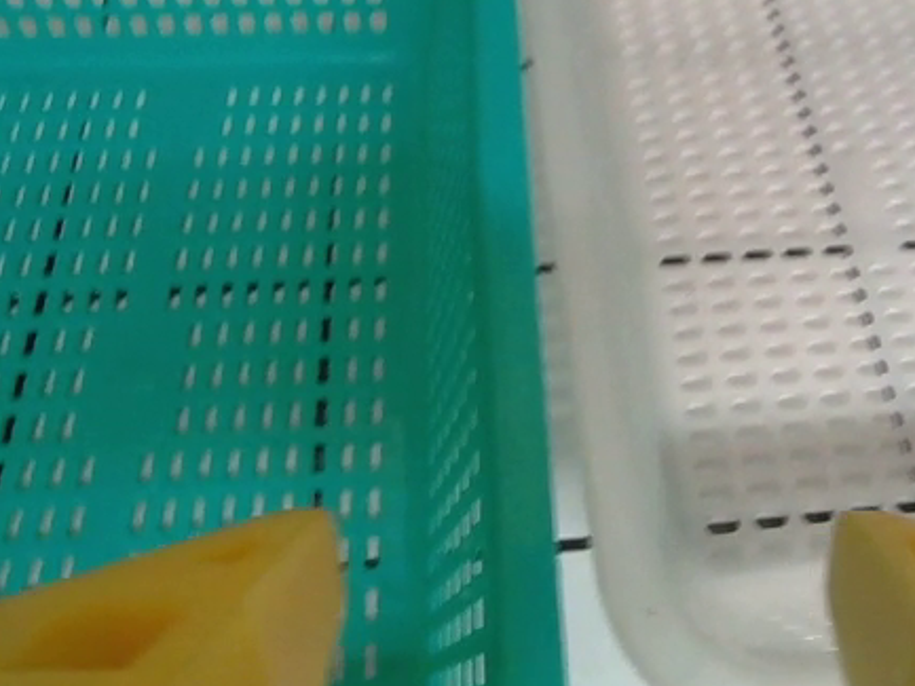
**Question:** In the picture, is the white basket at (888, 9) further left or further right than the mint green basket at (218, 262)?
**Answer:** Right

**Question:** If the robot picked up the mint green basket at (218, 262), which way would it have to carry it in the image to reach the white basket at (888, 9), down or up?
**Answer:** Up

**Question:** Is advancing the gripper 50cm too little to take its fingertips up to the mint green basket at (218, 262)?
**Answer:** No

